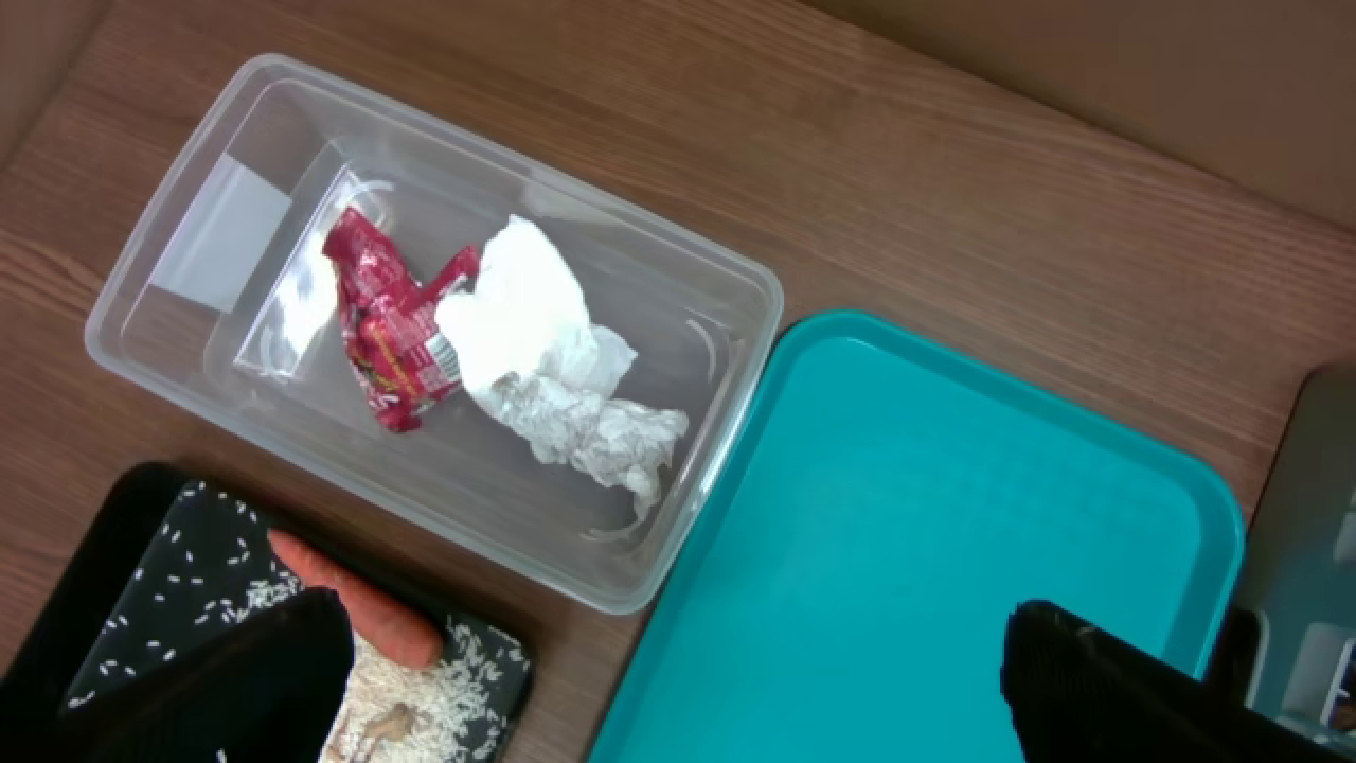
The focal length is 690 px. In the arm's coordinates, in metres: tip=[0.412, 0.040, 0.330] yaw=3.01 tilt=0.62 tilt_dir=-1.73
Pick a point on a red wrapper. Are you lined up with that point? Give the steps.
Red wrapper: pixel (403, 357)
Spot straight below the gripper: (667, 532)
Error right in the image: about -0.158 m
Error up in the image: about 0.097 m
Image right, in the arm's axes = (cos(yaw), sin(yaw)) = (cos(3.01), sin(3.01)) = (-0.991, 0.131)
Image up, in the arm's axes = (-sin(yaw), cos(yaw)) = (-0.131, -0.991)
Move = error right * image right + error up * image up = -0.158 * (-0.991, 0.131) + 0.097 * (-0.131, -0.991) = (0.144, -0.117) m
Goal = tip + move = (0.412, 0.040) + (0.144, -0.117) = (0.556, -0.077) m
Distance to move = sqrt(0.144^2 + (-0.117)^2) = 0.186 m
Lined up (within 0.02 m)? 0.186 >= 0.02, so no
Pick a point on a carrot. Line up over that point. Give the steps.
Carrot: pixel (397, 632)
Spot straight below the gripper: (667, 532)
Error right in the image: about -0.154 m
Error up in the image: about -0.063 m
Image right, in the arm's axes = (cos(yaw), sin(yaw)) = (cos(3.01), sin(3.01)) = (-0.991, 0.131)
Image up, in the arm's axes = (-sin(yaw), cos(yaw)) = (-0.131, -0.991)
Move = error right * image right + error up * image up = -0.154 * (-0.991, 0.131) + (-0.063) * (-0.131, -0.991) = (0.161, 0.042) m
Goal = tip + move = (0.412, 0.040) + (0.161, 0.042) = (0.573, 0.082) m
Distance to move = sqrt(0.161^2 + 0.042^2) = 0.166 m
Lined up already (within 0.02 m)? 0.166 >= 0.02, so no
